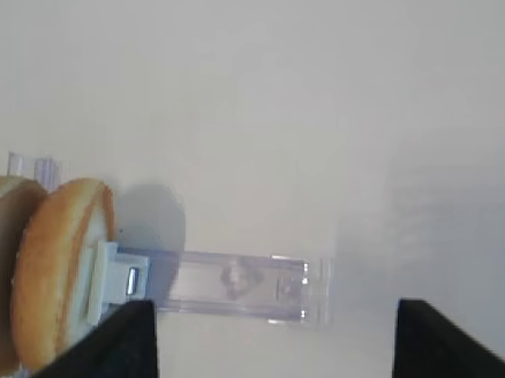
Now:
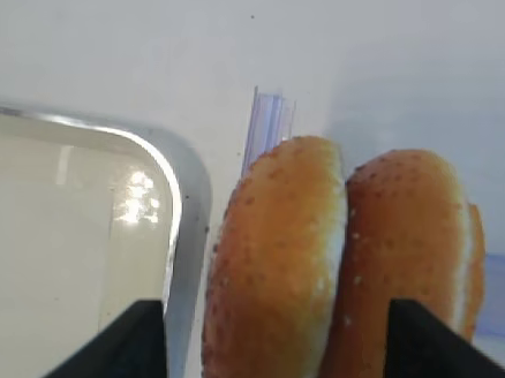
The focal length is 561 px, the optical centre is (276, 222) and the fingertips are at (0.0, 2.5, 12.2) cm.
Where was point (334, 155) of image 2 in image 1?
[5, 183]
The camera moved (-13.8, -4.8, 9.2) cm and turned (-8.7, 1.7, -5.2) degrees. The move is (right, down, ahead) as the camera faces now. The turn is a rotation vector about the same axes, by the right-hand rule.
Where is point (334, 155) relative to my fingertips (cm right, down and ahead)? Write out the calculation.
In image 1: (5, 183)
Lens distortion: small
Corrected for the turn = (5, 183) rotated by (8.7, -1.7, 5.2) degrees = (-14, 68)
Shift in x = -14 − 334 = -348 px
Pixels from centre = -14 − 276 = -290 px
Depth = (focal length × move right − pixels from centre × move ahead) ÷ shift = (561 × (-13.8) − (-290) × 9.2) ÷ (-348) = (-7741.8 − (-2668)) ÷ (-348) = -5073.8 ÷ (-348) = 14.6 cm
Right of the camera = (x − centre x) × depth ÷ focal length = (334 − 276) × 14.6 ÷ 561 = 1.5 cm
Down from the camera = (y − centre y) × depth ÷ focal length = (155 − 222) × 14.6 ÷ 561 = -1.7 cm
Offset = (right, down, depth) − fingertips = (1.5, -1.7, 14.6) − (0.0, 2.5, 12.2) = (1.5, -4.2, 2.4) cm
Would closing now pinch that exact spot? no
